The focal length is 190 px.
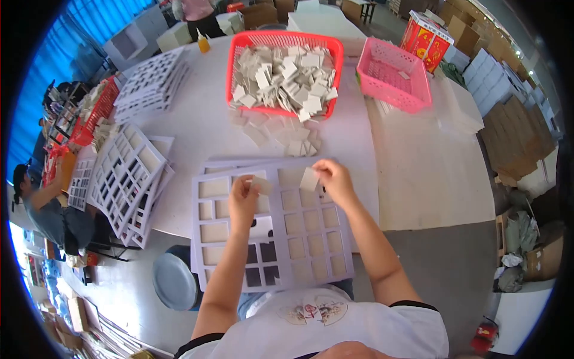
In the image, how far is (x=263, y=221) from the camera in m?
0.479

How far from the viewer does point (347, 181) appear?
393mm

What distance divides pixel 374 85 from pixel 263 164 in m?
0.457

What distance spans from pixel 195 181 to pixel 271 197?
9.74 inches

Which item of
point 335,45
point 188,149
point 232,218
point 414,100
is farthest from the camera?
point 188,149

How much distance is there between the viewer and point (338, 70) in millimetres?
482

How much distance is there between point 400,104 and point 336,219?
1.563 ft

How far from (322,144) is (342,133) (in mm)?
89

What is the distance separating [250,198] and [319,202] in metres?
0.184

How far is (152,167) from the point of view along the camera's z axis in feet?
1.612

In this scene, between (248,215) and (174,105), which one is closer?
(248,215)

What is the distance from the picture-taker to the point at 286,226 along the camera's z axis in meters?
0.470

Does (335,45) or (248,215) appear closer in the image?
(248,215)

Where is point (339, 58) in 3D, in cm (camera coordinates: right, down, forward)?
(15.6, -38.6, 47.1)

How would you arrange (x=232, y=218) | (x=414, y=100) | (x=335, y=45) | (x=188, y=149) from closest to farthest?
(x=232, y=218)
(x=335, y=45)
(x=414, y=100)
(x=188, y=149)

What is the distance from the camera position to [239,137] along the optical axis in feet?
2.012

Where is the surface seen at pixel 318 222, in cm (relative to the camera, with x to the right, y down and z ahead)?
(7.5, 10.8, 46.8)

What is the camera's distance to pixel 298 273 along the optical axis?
16.82 inches

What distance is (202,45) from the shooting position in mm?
815

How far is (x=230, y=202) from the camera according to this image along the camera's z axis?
394mm

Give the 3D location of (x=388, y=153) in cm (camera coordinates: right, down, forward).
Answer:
(35.5, -9.9, 59.6)

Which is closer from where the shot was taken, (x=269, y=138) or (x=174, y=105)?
(x=269, y=138)

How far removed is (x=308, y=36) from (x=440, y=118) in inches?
29.62
